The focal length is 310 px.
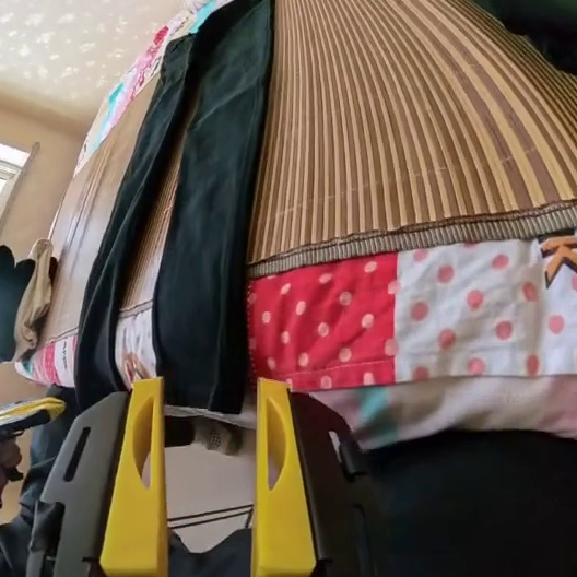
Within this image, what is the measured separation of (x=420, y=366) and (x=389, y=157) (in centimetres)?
17.0

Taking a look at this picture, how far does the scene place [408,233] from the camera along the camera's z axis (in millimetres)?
225

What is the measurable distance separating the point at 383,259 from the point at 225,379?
170 millimetres

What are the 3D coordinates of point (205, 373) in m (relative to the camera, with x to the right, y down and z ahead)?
(-0.081, 0.082, 0.289)

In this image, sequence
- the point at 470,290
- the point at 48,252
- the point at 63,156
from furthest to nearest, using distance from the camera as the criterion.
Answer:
the point at 63,156 → the point at 48,252 → the point at 470,290

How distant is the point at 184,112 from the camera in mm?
600

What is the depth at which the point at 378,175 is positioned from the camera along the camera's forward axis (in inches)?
10.11

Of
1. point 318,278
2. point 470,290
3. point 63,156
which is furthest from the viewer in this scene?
point 63,156

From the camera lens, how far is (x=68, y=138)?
6.899 feet

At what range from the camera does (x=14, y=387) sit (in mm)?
1465

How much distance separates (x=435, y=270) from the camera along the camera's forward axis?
204mm

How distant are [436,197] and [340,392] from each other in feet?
0.54

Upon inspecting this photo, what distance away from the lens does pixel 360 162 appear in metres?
0.27

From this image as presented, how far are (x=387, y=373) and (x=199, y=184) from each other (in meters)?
0.33

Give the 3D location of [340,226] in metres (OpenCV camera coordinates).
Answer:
(0.043, -0.051, 0.259)

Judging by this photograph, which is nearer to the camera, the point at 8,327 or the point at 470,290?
the point at 470,290

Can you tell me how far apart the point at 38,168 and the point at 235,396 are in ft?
8.76

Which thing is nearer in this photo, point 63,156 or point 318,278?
point 318,278

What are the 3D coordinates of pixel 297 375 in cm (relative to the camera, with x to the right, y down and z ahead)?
(0.9, 7.3, 25.9)

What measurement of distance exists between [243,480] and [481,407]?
109.1cm

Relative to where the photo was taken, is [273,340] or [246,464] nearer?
[273,340]

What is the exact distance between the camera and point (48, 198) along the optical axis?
6.251 feet

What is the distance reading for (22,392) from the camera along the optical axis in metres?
1.50
